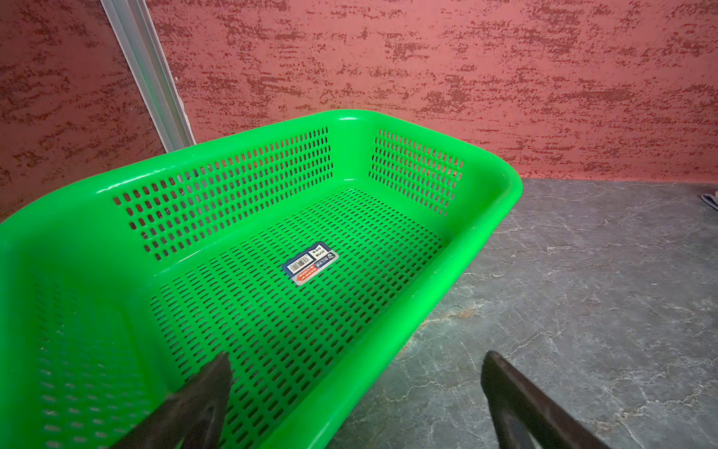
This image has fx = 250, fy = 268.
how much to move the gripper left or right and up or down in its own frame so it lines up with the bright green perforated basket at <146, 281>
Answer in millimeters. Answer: left: 202 mm, down: 68 mm
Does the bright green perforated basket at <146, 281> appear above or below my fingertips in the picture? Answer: above
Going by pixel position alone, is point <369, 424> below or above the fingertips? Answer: below
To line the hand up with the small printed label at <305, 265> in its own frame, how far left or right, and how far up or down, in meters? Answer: left: 0.054 m, down: 0.071 m
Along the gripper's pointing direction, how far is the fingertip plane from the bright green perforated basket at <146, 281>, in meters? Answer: approximately 0.130 m
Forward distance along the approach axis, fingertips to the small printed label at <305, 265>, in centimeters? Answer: approximately 15.7 cm
